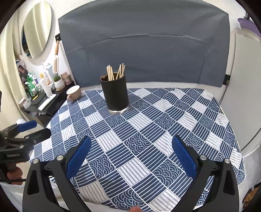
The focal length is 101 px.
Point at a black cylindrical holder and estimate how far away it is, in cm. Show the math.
Position in the image: (115, 93)
Endpoints: (104, 95), (127, 91)
Size in the image = √((127 − 104)² + (95 − 91)²) = 23 px
Physical size ≈ 9.9 cm
Depth = focal length × physical size / size in the image = 101 × 9.9 / 23 = 43.5 cm
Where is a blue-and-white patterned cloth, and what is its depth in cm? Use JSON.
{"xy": [147, 130], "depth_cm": 37.2}
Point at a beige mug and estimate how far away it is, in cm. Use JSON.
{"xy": [74, 93], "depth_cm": 55.2}
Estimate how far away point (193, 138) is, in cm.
31.2
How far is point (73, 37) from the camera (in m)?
0.465
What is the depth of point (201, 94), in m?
0.489
